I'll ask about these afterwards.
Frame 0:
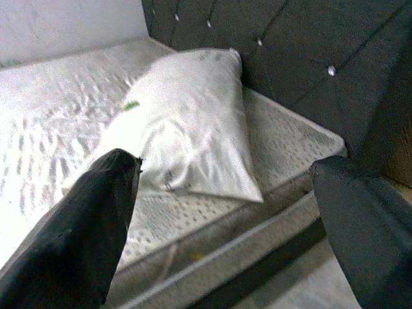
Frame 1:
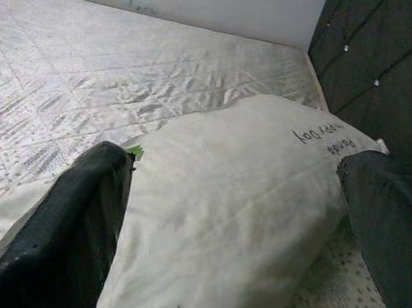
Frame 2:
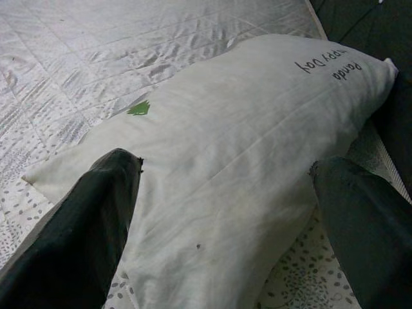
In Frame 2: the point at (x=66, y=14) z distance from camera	97.3 centimeters
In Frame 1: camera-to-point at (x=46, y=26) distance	107.6 centimeters
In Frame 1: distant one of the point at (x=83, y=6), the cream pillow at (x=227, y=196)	the point at (x=83, y=6)
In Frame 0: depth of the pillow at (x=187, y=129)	50.2 centimeters
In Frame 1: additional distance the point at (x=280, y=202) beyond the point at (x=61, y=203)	35.1 centimeters
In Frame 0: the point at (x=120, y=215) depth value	8.1 centimeters
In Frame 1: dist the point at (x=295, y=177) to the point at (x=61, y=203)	41.9 centimeters
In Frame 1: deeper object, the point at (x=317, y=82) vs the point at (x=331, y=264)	the point at (x=317, y=82)
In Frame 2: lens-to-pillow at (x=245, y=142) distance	32.5 centimeters
